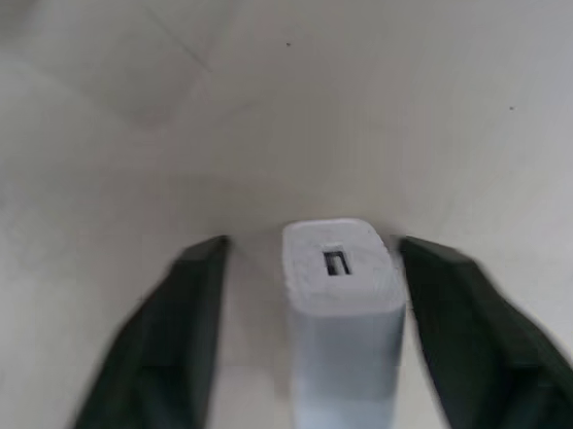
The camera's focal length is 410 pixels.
[request] Along the optical axis, what's the offset from the white charger at column 343, row 320 to the surface at column 41, row 260? (in metres) A rough figure will do.
[reply] 0.03 m.
[request] At what distance from the camera does the surface at column 540, row 12 appear? (in metres) A rough figure will do.
[reply] 0.09 m.
[request] Range to the surface at column 427, row 15? (in metres) A rough figure will do.
[reply] 0.08 m.
[request] From the white charger at column 343, row 320, how far is the surface at column 433, row 237? (in metres) A rough figure will do.
[reply] 0.04 m.
[request] Estimate how far from the lens the surface at column 433, row 237 is. (in metres) A rough figure will do.
[reply] 0.11 m.
[request] How far off is the surface at column 518, row 206 from whoever took this picture? (in metres) A rough figure will do.
[reply] 0.10 m.
[request] Please tell me the depth of the surface at column 411, row 211 as seen from the camera. (in metres) A rough figure will do.
[reply] 0.10 m.
